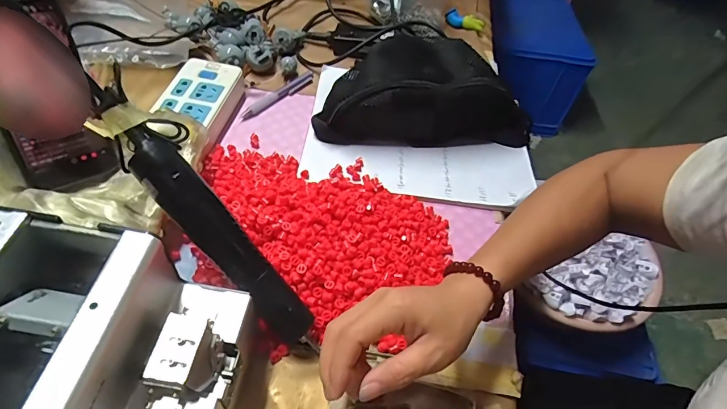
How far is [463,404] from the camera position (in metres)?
0.351

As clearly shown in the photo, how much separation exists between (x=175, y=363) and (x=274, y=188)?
22.7 centimetres

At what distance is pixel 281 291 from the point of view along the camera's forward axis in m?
0.363

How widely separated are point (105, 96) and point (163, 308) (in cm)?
16.7

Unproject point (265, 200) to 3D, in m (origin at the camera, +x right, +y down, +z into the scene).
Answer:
(-0.103, -0.004, 0.448)

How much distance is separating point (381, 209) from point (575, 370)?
2.163 ft

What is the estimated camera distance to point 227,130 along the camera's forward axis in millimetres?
575

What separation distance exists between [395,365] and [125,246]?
0.619 ft

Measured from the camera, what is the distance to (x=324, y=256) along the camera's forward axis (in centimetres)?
41.6

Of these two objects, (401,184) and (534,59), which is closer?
(401,184)

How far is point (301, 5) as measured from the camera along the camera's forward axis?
817 mm

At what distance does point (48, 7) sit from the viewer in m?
0.376

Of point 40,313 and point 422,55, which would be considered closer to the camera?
point 40,313

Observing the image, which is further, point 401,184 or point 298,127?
point 298,127

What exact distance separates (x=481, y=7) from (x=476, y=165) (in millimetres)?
555

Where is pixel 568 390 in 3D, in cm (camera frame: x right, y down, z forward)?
(24.3, 22.1, 50.5)

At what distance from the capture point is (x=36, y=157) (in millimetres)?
386

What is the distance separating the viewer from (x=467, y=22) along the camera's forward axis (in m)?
0.838

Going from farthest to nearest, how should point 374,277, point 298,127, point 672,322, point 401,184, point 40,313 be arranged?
point 672,322 → point 298,127 → point 401,184 → point 374,277 → point 40,313

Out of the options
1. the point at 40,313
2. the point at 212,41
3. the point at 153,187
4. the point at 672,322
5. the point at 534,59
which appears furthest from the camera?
the point at 534,59

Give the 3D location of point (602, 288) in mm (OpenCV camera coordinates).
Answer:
(444, 157, 791)

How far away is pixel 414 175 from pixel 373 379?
0.310 metres

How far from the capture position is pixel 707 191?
0.291 m
